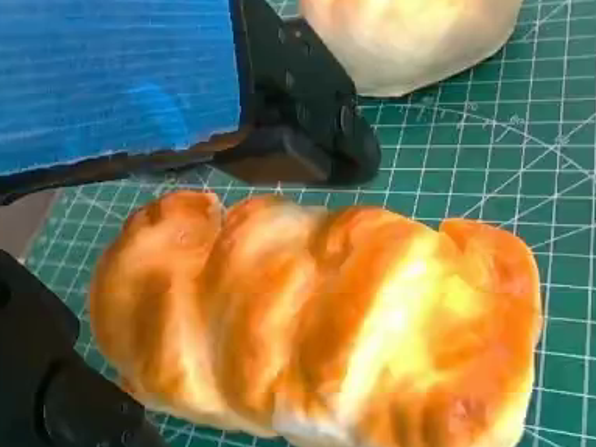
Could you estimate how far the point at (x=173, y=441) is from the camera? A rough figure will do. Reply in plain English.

17cm, roughly.

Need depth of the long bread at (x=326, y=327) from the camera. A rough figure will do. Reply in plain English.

About 13cm.

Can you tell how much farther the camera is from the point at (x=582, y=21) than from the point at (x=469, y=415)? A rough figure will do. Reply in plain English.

That's about 10cm.

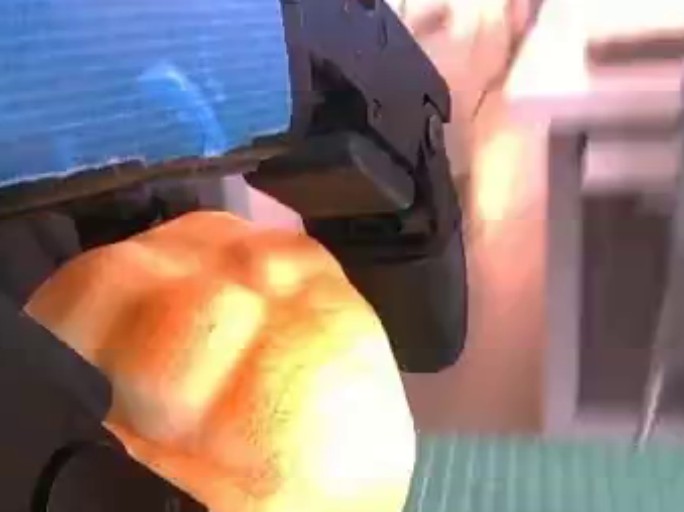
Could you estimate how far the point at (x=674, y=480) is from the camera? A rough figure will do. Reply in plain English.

36cm, roughly.

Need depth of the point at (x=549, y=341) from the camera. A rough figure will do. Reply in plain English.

About 148cm.

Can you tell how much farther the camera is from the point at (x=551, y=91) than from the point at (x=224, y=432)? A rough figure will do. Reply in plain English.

That's about 92cm.

